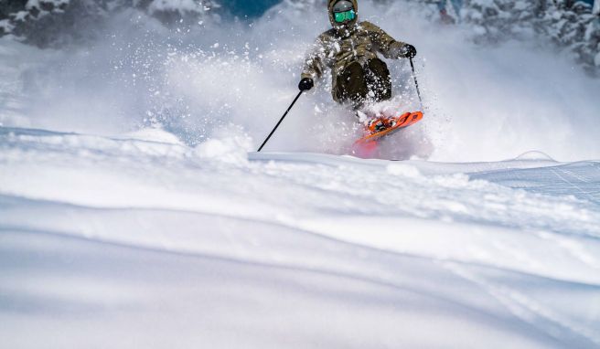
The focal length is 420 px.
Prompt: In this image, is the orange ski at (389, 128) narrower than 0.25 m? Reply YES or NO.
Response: YES

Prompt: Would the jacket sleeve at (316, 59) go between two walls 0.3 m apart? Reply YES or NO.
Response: YES

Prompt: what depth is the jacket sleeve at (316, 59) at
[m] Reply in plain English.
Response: The range from the camera to the jacket sleeve at (316, 59) is 3.67 m.

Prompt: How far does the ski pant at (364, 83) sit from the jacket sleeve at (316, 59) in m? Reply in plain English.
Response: The segment joining the jacket sleeve at (316, 59) and the ski pant at (364, 83) has a length of 0.59 m.

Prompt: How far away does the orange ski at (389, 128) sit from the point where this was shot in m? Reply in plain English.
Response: From the viewpoint of this photo, the orange ski at (389, 128) is 3.15 m away.

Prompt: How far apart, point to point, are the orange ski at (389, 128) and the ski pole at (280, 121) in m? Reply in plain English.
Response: distance from the orange ski at (389, 128) to the ski pole at (280, 121) is roughly 0.82 m

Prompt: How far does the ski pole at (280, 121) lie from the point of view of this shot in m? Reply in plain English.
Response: The distance from the camera to the ski pole at (280, 121) comes out to 3.18 m.

